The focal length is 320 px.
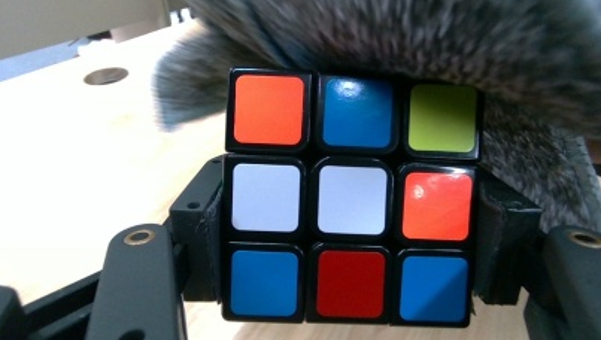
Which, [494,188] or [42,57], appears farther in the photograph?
[42,57]

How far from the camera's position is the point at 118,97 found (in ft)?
1.12

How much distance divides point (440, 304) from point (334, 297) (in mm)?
26

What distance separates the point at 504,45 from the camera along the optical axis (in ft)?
0.24

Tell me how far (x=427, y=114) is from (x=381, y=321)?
53mm

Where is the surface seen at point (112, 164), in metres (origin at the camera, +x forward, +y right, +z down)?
(0.258, -0.150, -0.004)

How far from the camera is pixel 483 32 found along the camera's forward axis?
0.07 m

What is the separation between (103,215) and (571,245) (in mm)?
244

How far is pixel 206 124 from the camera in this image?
304 millimetres

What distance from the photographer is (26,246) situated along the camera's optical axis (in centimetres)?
19.9

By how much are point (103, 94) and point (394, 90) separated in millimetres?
362

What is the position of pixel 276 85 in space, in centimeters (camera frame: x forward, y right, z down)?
(7.9, -0.6, -2.1)

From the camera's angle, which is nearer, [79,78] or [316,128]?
[316,128]

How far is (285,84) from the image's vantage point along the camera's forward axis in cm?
7.9

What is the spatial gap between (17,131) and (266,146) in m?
0.33

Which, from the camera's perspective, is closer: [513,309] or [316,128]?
[316,128]

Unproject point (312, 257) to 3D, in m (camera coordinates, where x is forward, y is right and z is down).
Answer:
(0.080, 0.003, 0.022)

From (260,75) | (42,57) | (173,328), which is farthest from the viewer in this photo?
(42,57)

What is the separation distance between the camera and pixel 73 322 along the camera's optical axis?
0.06 meters

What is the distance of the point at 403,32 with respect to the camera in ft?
0.26

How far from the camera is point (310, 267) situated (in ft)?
0.26

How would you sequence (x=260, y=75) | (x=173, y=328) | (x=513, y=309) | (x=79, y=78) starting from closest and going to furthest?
(x=173, y=328) → (x=260, y=75) → (x=513, y=309) → (x=79, y=78)

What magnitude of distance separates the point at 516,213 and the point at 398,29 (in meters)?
0.05
